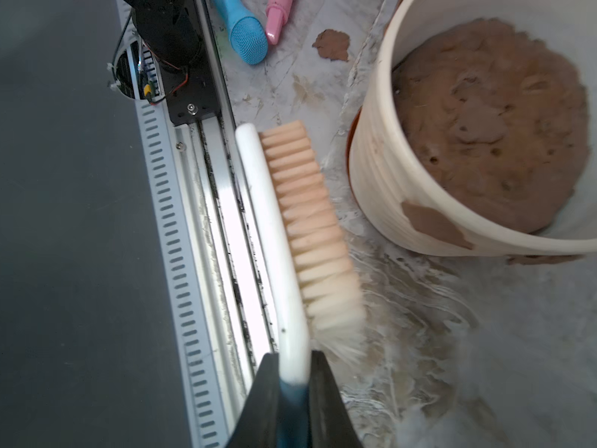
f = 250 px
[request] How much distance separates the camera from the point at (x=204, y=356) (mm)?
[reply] Somewhere near 304 mm.
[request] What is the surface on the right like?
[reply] It is a pale grey, marbled-looking surface with brown smears and wet-looking patches.
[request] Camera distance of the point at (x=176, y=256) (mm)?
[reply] Close to 322 mm.
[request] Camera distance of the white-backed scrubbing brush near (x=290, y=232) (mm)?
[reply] Close to 93 mm.
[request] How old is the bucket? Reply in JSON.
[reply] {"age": null, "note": "can't tell from the photo"}
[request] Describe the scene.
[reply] A gripper holds a white-handled brush with pale bristles above a metal rail with a slotted edge. To the right is a white container of brown, mud-like material, with brown smears on the surface around it. Part of a blue item and a pink item show near the top.
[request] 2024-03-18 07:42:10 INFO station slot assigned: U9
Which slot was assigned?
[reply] Slot U9
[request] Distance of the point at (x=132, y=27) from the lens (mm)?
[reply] It's roughly 371 mm from the lens.
